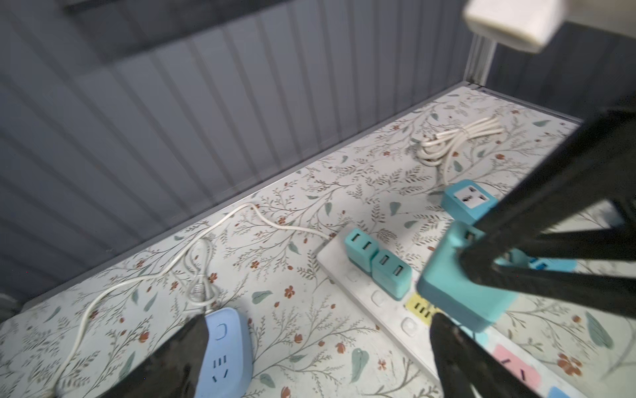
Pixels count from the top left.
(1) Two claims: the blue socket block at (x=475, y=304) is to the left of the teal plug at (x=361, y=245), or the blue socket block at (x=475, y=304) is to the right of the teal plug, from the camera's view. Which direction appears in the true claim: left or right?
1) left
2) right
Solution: 2) right
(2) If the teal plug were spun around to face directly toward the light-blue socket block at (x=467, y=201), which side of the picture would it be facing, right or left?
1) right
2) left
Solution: 1) right
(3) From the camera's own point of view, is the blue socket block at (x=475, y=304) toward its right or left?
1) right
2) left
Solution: 1) right
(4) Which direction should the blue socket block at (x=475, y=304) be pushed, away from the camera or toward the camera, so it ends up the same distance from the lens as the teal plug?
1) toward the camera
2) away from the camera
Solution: 2) away from the camera
